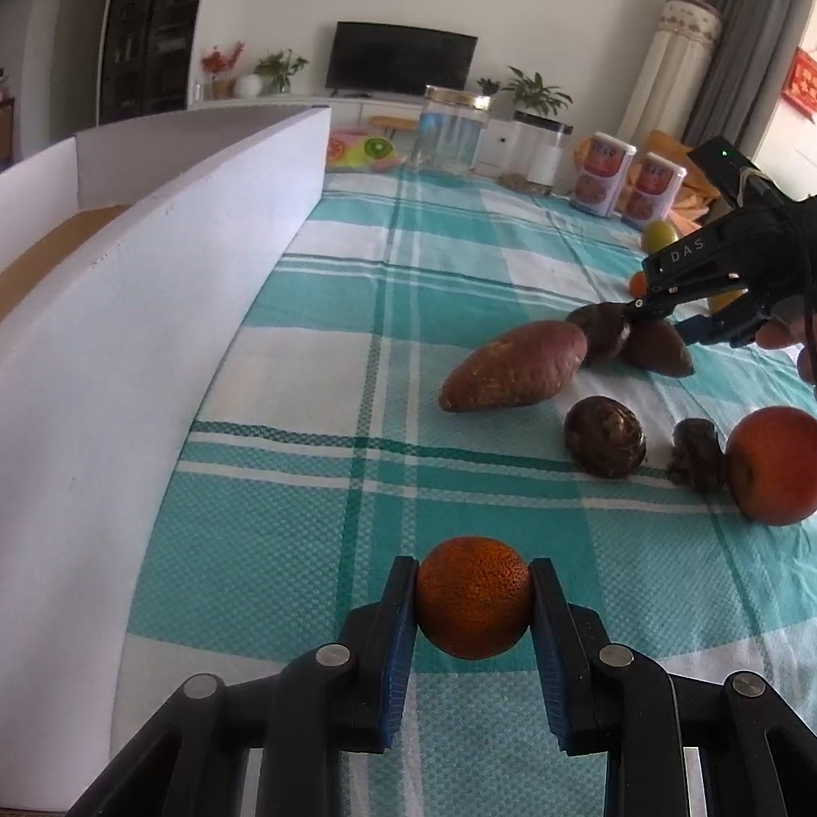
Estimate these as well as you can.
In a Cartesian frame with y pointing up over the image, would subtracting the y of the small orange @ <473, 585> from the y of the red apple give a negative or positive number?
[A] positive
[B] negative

A

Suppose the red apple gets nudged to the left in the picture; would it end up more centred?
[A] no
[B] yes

B

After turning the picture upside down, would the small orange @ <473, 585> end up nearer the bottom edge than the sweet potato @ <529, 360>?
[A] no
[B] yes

A

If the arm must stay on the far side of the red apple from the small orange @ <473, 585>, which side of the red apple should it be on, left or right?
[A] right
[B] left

A

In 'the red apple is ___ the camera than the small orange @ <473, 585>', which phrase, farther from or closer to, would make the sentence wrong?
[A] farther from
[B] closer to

B

